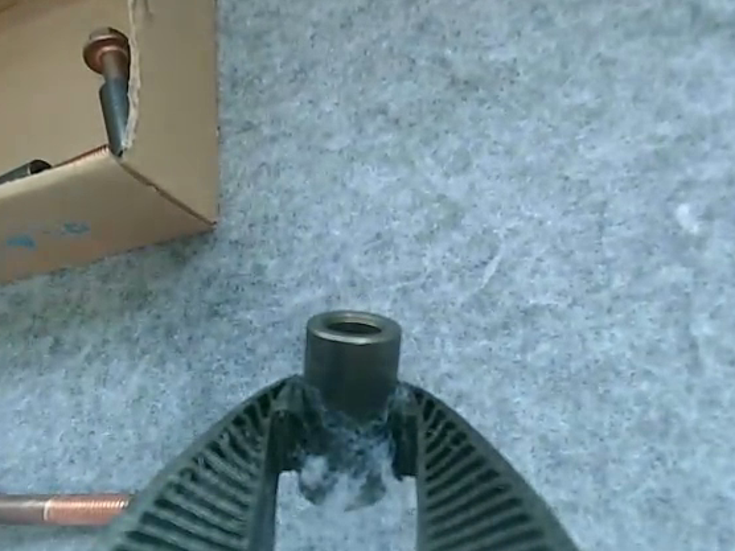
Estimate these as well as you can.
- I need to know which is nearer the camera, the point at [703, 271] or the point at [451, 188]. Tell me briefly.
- It looks like the point at [703, 271] is nearer.
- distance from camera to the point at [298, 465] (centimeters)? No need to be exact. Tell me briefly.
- That's 11 centimetres.
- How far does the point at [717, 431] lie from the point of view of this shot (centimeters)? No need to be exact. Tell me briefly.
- I'd say 14 centimetres.
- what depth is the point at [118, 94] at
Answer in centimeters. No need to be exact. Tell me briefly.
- The point at [118, 94] sits about 23 centimetres away.
